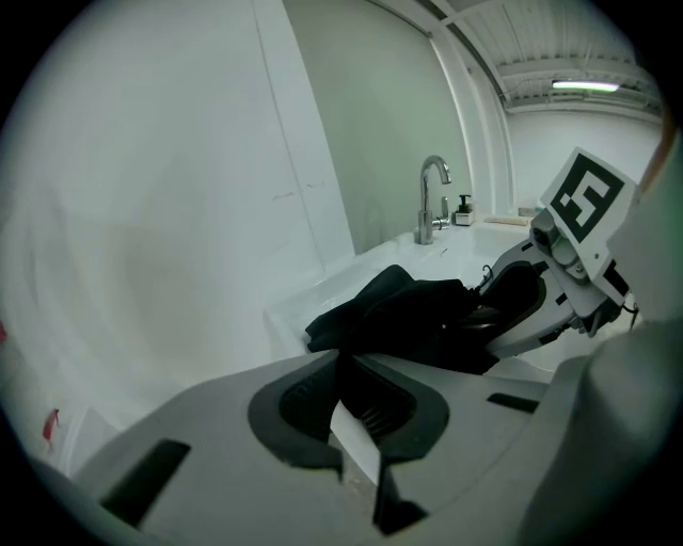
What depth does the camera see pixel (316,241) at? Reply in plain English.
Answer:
Depth: 347 millimeters.
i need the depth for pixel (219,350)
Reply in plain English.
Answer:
Approximately 285 millimeters.
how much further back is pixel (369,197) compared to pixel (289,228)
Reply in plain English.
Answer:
Pixel (369,197) sits 243 millimeters further back.
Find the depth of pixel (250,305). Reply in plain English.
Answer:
I'd say 305 millimeters.
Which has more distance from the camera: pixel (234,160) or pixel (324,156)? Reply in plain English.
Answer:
I think pixel (324,156).
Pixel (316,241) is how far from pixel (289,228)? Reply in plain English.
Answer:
~64 millimeters
